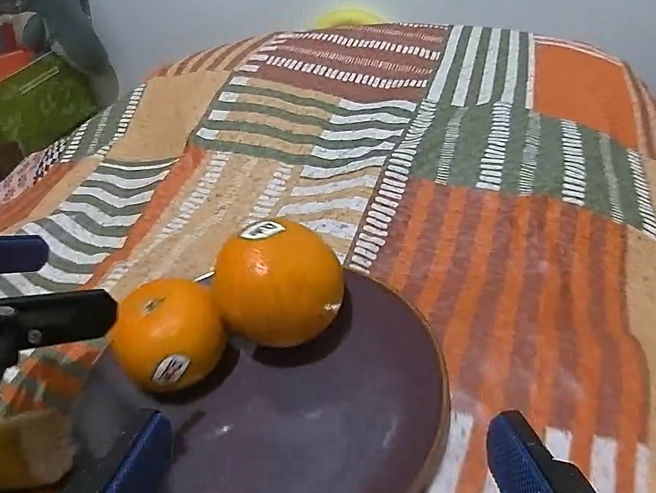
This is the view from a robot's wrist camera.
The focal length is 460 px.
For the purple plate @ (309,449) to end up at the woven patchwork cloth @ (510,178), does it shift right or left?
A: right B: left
A
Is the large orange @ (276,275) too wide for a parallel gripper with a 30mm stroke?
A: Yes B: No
A
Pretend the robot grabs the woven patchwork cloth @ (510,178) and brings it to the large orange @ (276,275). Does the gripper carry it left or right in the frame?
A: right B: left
B
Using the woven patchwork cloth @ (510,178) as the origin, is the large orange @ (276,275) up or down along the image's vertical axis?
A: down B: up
A
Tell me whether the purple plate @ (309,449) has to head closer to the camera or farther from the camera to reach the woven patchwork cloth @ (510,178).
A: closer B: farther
B
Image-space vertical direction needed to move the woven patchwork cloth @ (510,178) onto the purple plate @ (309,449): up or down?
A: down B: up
A
